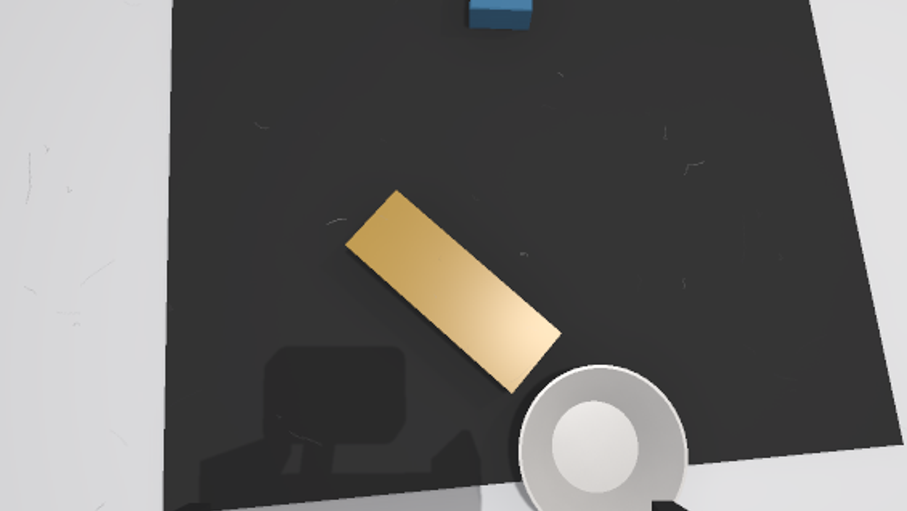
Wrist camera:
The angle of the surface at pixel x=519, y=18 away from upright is 1 deg.
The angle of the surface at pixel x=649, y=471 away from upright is 40 deg.
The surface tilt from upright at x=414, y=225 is 90 deg.
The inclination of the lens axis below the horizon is 82 deg.
